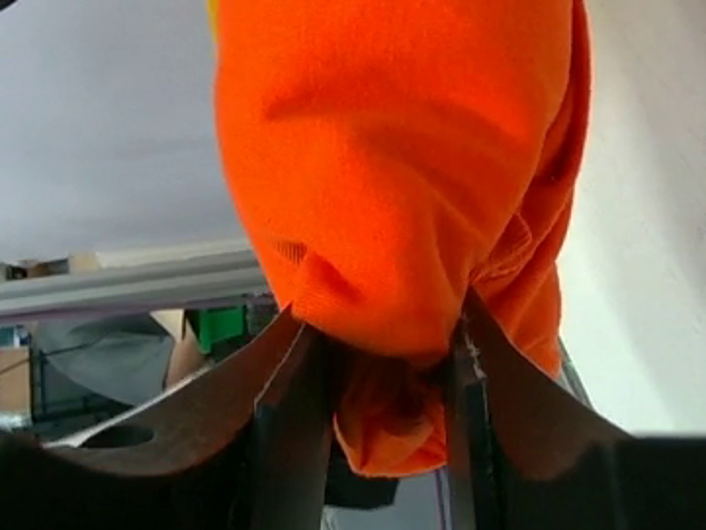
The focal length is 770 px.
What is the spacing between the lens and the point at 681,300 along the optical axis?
10.90 inches

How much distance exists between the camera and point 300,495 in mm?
103

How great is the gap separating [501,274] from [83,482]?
120mm

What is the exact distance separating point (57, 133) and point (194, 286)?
0.633ft

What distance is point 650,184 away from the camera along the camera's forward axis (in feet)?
0.934

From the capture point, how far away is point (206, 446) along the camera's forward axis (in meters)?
0.073

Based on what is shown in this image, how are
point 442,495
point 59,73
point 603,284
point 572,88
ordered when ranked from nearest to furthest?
point 572,88, point 603,284, point 442,495, point 59,73

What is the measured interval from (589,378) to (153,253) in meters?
0.528

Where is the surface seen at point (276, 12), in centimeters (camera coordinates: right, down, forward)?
(-1.3, -4.2, 12.8)

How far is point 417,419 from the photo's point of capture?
0.141 metres

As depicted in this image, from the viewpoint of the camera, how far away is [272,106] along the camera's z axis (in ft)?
0.417

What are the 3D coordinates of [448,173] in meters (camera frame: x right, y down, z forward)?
(0.016, -0.015, 0.125)

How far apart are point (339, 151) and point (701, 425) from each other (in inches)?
8.51

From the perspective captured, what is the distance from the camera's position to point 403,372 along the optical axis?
0.448 ft

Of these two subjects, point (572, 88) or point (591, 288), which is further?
point (591, 288)

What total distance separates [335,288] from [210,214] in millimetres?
641

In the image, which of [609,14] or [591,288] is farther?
[591,288]

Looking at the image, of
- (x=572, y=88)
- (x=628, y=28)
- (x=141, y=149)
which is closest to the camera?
(x=572, y=88)

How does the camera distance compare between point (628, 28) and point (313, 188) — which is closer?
point (313, 188)

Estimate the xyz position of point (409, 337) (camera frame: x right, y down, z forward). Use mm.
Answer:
(9, 12, 126)

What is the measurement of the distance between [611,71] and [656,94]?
0.029 metres

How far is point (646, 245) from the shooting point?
29.3 cm

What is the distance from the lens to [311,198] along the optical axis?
125 mm
